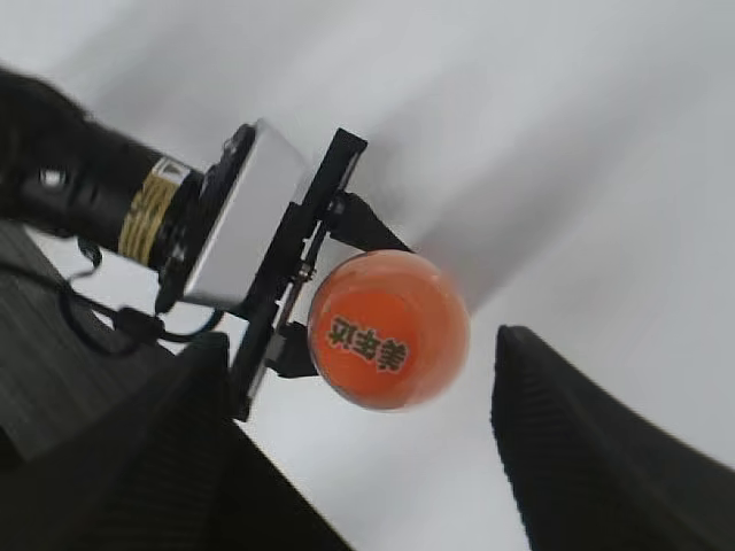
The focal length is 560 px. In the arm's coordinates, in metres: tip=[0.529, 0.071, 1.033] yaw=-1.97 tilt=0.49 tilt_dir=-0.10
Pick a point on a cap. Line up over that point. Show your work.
Cap: pixel (389, 331)
Spot straight below the gripper: (379, 354)
Gap right in the picture ≈ 0.003 m
Gap up in the picture ≈ 0.006 m
Picture right, in the arm's axes = (cos(yaw), sin(yaw)) = (cos(-1.97), sin(-1.97)) = (-0.389, -0.921)
Picture up, in the arm's axes = (-sin(yaw), cos(yaw)) = (0.921, -0.389)
Move = gap right × picture right + gap up × picture up = 0.003 × (-0.389, -0.921) + 0.006 × (0.921, -0.389) = (0.004, -0.005) m
Goal = tip + move = (0.529, 0.071) + (0.004, -0.005) = (0.533, 0.066) m
Length of the move = √(0.004² + (-0.005)²) = 0.006 m
Already lined up (within 0.02 m)? 0.006 < 0.02, so yes
